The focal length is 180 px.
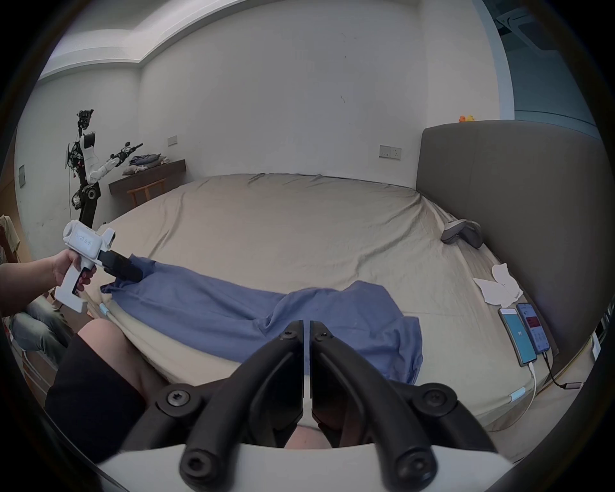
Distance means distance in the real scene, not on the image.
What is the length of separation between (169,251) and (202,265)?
166 mm

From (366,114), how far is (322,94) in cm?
37.1

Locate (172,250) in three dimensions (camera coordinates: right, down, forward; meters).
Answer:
(-0.411, 0.011, 0.454)

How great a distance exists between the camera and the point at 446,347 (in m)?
0.212

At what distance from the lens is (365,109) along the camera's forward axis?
1.066 meters

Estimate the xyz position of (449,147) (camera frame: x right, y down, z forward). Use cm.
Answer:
(76.7, -53.1, 68.5)

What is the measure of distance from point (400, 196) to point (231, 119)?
1.505 m

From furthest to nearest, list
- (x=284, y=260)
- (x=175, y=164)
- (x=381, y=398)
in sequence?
1. (x=175, y=164)
2. (x=284, y=260)
3. (x=381, y=398)

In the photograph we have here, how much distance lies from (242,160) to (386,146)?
3.998 ft

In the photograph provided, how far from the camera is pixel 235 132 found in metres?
1.322

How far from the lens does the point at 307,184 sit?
112.9cm

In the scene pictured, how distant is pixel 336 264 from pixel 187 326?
32.7cm

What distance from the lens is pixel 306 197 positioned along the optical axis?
34.18 inches

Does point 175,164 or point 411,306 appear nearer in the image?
point 411,306

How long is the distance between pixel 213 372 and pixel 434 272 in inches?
19.36

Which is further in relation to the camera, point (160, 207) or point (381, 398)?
point (160, 207)

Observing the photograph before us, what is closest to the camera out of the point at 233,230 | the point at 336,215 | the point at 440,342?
the point at 440,342

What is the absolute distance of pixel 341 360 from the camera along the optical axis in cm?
6.7

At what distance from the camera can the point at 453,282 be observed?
0.339 m

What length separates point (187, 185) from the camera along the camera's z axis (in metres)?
1.276

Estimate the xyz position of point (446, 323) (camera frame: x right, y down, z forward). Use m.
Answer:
(0.256, 0.142, 0.252)

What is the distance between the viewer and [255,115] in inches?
48.17

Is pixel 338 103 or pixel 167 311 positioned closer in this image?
pixel 167 311
